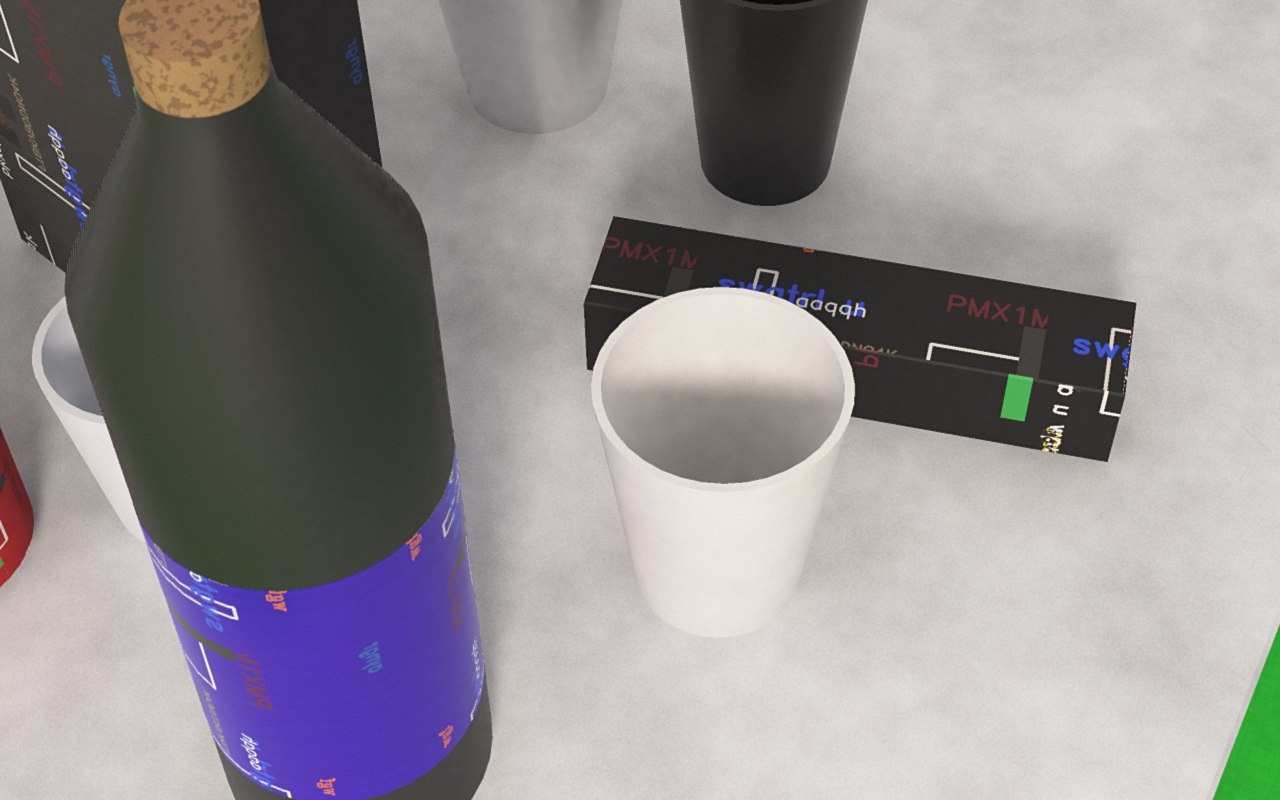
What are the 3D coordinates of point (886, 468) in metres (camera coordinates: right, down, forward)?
(0.089, 0.025, 0.760)

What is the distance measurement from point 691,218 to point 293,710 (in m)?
0.317

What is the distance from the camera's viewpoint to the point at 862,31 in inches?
35.71

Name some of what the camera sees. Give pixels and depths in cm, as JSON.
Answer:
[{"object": "bottle", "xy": [283, 422], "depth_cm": 49.2}]

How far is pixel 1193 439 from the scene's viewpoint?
2.515 ft

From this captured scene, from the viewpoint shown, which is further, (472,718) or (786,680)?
(786,680)

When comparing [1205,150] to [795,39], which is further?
[1205,150]

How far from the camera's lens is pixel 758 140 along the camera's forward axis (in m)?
0.809

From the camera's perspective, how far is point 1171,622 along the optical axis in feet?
2.354

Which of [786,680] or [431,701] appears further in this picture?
[786,680]

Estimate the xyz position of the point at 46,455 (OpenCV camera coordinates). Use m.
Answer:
(-0.217, 0.020, 0.769)

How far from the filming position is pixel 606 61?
85.8cm

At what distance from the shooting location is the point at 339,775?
622mm

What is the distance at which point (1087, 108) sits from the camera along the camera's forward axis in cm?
87.5

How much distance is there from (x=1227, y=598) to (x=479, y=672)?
0.263 meters

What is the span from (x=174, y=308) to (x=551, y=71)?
0.383 m

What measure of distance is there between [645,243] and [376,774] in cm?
24.1

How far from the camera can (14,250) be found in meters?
0.833
